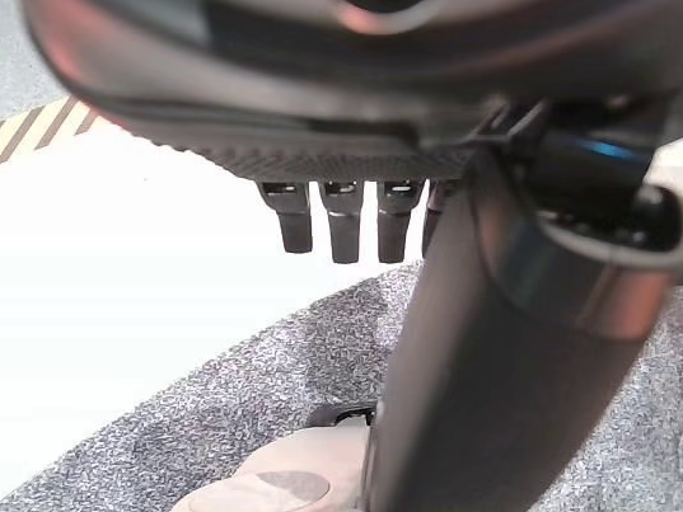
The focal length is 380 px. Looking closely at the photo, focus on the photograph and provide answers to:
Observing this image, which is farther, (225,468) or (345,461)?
(225,468)

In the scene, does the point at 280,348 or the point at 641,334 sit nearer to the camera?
the point at 641,334

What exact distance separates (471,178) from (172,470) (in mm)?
527

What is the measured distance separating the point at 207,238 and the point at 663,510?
2.257 feet

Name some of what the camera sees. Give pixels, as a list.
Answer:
- striped tape (13, 141)

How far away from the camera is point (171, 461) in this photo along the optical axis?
469mm

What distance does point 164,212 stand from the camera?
1.867ft

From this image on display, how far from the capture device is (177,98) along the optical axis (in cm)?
6.6

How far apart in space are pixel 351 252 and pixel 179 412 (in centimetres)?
40.6

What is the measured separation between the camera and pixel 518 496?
73mm

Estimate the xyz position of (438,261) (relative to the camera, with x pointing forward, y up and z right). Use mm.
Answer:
(77, -1, 20)

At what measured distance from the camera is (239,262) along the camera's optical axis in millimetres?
539

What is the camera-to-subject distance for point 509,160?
62 millimetres

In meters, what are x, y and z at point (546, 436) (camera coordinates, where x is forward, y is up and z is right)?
(0.064, -0.032, 0.036)

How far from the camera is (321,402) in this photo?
0.482 metres

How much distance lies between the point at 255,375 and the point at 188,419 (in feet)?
0.302

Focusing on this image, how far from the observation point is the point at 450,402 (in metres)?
0.070
